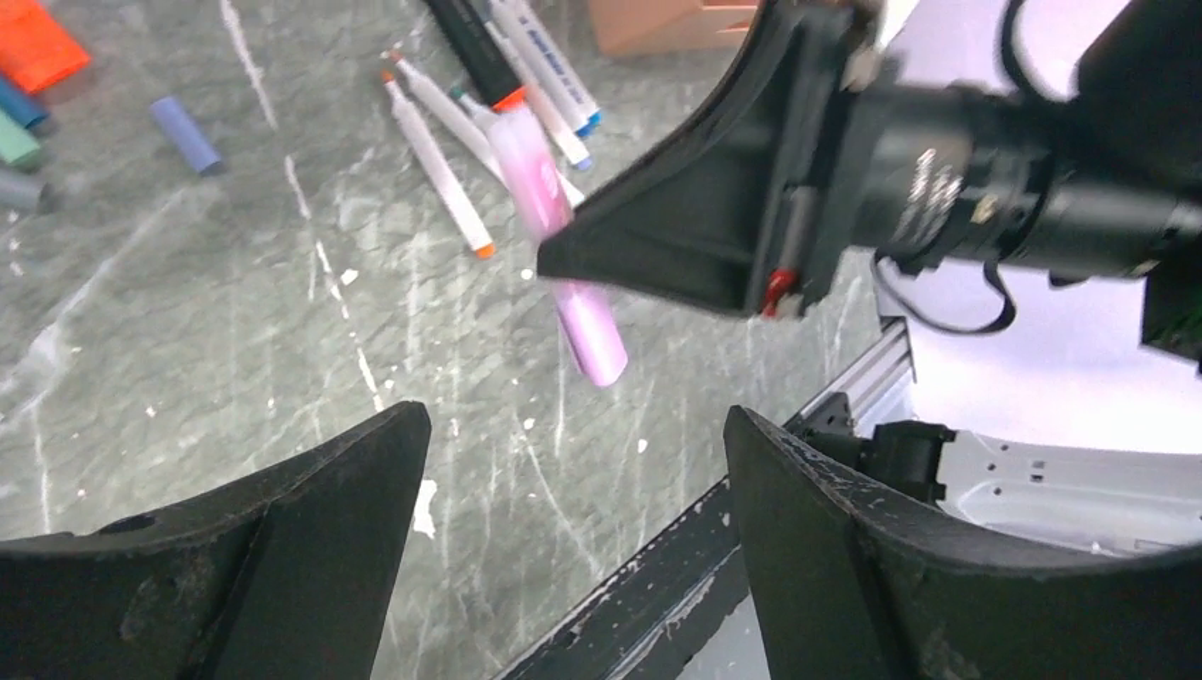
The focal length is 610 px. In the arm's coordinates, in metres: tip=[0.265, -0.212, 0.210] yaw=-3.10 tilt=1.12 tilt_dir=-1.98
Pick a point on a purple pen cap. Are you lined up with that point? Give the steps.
Purple pen cap: at (586, 318)
Going straight down, the gripper lands at: (308, 392)
Offset right in the picture: about 0.065 m
Offset up in the picture: about 0.033 m
Picture right, in the arm's axes = (cos(yaw), sin(yaw)) = (cos(-3.10), sin(-3.10)) = (-0.999, -0.042)
Picture up, in the arm's axes = (-sin(yaw), cos(yaw)) = (0.042, -0.999)
Move = offset right * picture right + offset up * picture up = 0.065 * (-0.999, -0.042) + 0.033 * (0.042, -0.999) = (-0.064, -0.036) m
Goal = tip + move = (0.265, -0.212) + (-0.064, -0.036) = (0.201, -0.248) m
Distance to move = sqrt((-0.064)^2 + (-0.036)^2) = 0.073 m
Lined up (within 0.02 m)? 0.073 >= 0.02, so no
